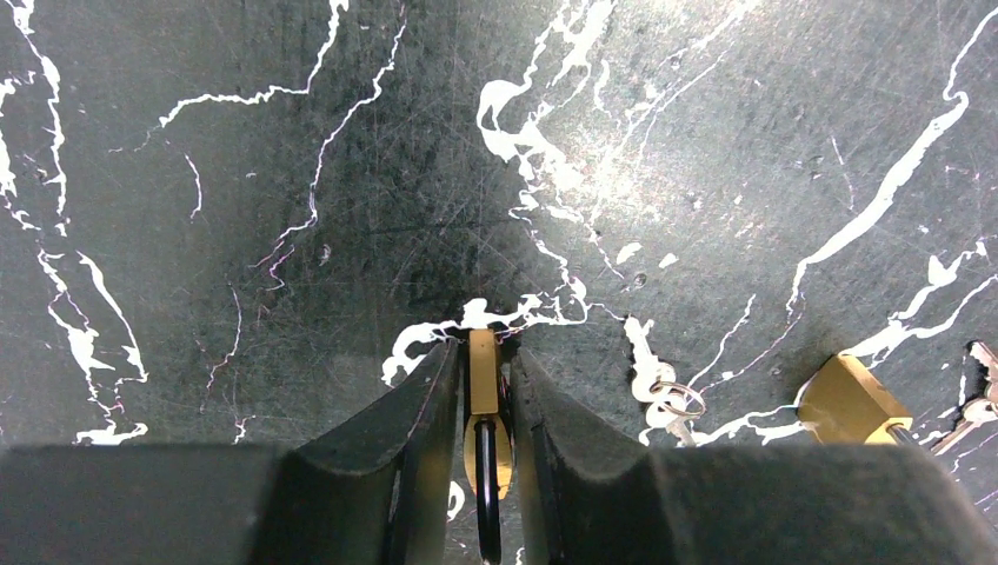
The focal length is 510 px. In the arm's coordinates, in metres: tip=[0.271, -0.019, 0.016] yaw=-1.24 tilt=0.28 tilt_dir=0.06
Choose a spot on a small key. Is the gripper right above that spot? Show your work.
Small key: at (971, 423)
Spot straight below the gripper: (481, 347)
Error right in the picture ~ 0.180 m
Error up in the picture ~ -0.046 m
Picture right, in the arm's axes = (cos(yaw), sin(yaw)) = (cos(-1.24), sin(-1.24)) = (0.325, -0.946)
Picture up, in the arm's axes = (-sin(yaw), cos(yaw)) = (0.946, 0.325)
Move = error right * picture right + error up * picture up = 0.180 * (0.325, -0.946) + (-0.046) * (0.946, 0.325) = (0.015, -0.185) m
Target = tip + move = (0.271, -0.019) + (0.015, -0.185) = (0.286, -0.204) m
Distance to move = sqrt(0.015**2 + (-0.185)**2) = 0.186 m
Lined up (within 0.02 m)? 0.186 >= 0.02, so no
